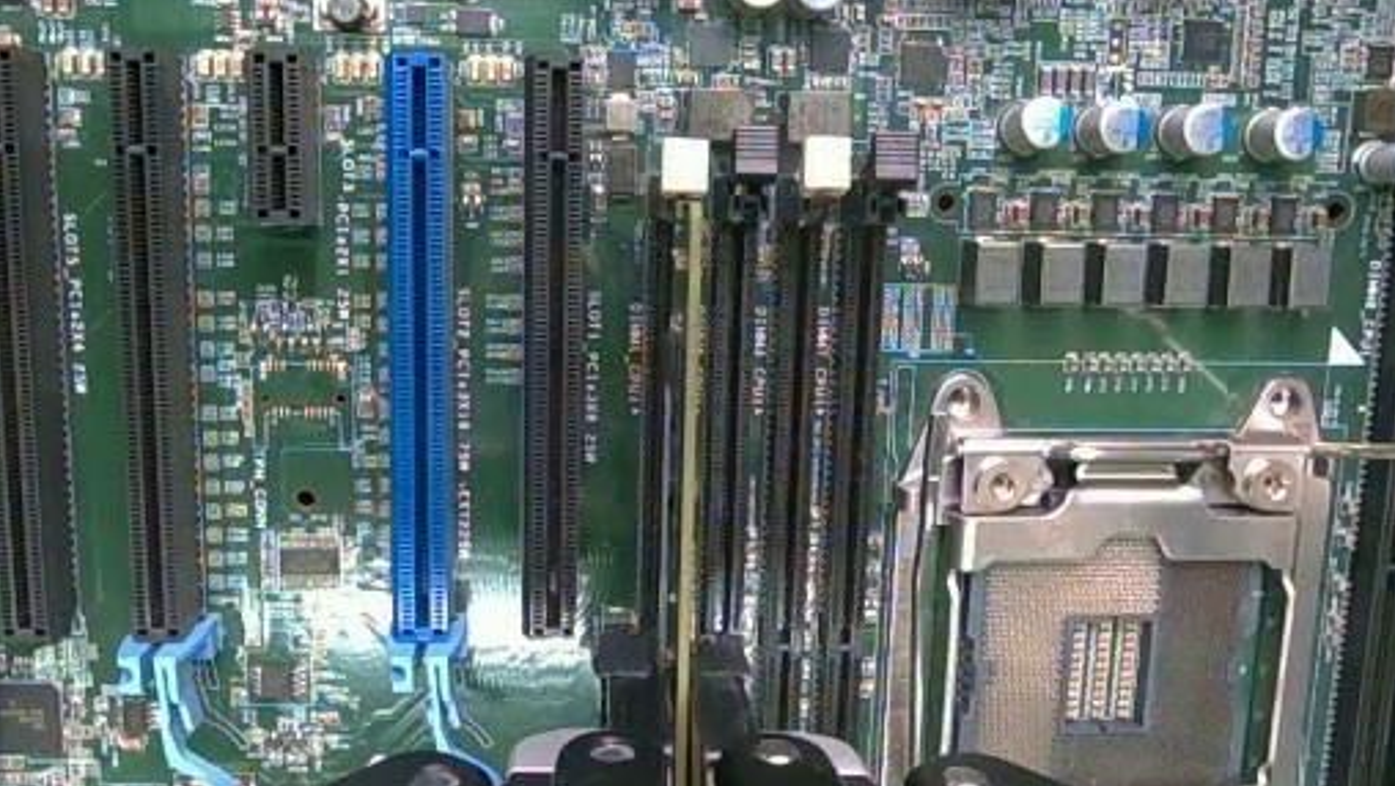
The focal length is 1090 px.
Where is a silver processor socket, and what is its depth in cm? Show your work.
Position in the image: (1110, 633)
Edge pixels: (890, 576), (1316, 622)
Apparent span = sqrt((1316 - 890)^2 + (622 - 576)^2) = 428 px
Real span: about 7.8 cm
Distance from the camera = focal length * real span / apparent span = 1090 * 7.8 / 428 = 19.9 cm
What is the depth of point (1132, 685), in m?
0.19
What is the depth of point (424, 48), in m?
0.17
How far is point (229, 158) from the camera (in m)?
0.17
